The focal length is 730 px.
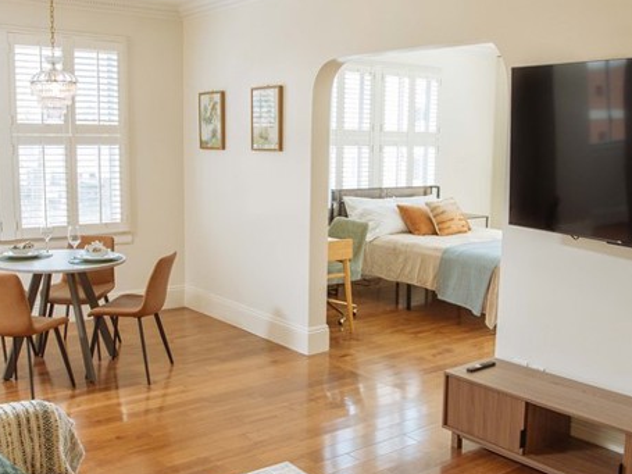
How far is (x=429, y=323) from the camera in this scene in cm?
641

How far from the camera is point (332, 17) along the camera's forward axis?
15.8ft

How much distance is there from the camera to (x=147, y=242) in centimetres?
641

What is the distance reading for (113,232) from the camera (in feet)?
20.2

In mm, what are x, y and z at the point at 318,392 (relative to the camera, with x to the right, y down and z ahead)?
(9, 965, 4508)

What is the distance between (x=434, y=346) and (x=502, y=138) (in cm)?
318

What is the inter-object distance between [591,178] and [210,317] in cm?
378

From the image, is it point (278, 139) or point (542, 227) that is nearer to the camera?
point (542, 227)

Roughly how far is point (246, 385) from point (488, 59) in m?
5.46

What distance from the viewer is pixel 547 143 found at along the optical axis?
3.47 m

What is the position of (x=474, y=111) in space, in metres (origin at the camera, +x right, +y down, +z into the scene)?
(1.80, -1.43, 8.54)

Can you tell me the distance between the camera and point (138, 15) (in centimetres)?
609

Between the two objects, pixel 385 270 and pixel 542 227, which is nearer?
pixel 542 227

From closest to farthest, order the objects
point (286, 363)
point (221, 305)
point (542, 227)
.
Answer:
1. point (542, 227)
2. point (286, 363)
3. point (221, 305)

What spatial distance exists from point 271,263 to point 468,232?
8.39ft

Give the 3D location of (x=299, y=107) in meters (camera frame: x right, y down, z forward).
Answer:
(-0.13, -0.90, 5.13)

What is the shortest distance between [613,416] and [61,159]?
4.50m

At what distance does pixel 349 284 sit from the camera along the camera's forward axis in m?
6.06

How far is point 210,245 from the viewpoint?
6.28 metres

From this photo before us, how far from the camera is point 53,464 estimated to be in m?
2.35

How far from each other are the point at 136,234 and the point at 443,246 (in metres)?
2.71

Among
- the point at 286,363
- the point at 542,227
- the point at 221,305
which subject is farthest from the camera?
the point at 221,305

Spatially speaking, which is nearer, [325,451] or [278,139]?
[325,451]
